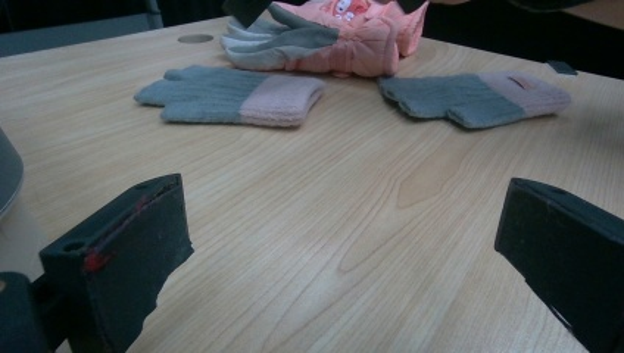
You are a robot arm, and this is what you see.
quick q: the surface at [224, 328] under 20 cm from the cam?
yep
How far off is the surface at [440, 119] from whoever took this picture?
around 27.8 cm
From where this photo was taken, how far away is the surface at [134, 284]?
around 6.9 cm
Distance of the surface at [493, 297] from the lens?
around 14.3 cm
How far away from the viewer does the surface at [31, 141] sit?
around 23.2 cm
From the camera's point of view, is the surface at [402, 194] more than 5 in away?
yep
